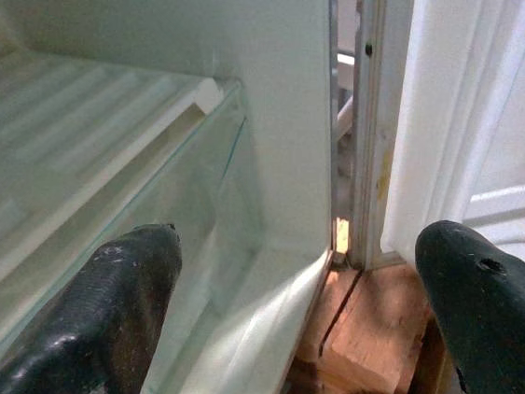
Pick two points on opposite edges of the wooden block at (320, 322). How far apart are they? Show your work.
Real span ~ 13.4 cm
Edges: (303, 359), (344, 270)
Span in the image = sqrt((344 - 303)**2 + (359 - 270)**2) = 98 px
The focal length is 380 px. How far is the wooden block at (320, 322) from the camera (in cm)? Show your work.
Distance = focal length * real span / span in the image = 380 * 13.4 / 98 = 52.0 cm
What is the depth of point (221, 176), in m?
0.36
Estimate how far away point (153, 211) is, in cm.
28.3
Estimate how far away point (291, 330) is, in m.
0.43
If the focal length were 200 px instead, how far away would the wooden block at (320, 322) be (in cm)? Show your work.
Distance = focal length * real span / span in the image = 200 * 13.4 / 98 = 27.3 cm
